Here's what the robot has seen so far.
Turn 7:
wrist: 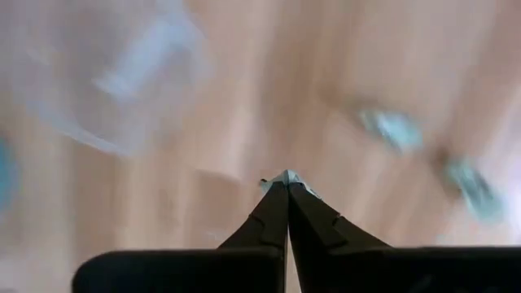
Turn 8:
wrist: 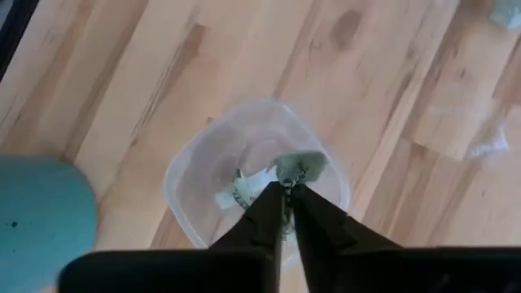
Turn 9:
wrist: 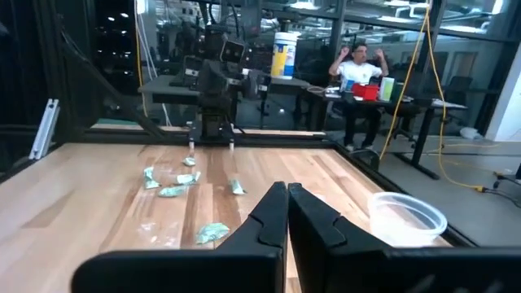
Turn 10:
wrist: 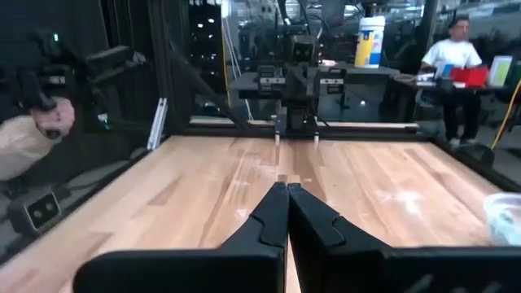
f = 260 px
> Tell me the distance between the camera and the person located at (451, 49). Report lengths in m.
about 2.270 m
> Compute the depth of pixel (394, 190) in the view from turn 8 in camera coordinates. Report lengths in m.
about 0.182 m
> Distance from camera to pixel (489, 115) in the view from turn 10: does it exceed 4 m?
no
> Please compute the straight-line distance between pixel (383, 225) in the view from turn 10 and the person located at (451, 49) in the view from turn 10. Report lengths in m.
about 2.567 m
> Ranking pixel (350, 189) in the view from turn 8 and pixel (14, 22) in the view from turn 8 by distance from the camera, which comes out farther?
pixel (14, 22) in the view from turn 8
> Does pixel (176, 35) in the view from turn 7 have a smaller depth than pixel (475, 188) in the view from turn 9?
yes
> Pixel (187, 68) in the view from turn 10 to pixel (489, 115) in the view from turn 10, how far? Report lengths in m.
about 3.222 m
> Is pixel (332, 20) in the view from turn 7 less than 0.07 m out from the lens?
no
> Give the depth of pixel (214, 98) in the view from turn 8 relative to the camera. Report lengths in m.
about 0.202 m
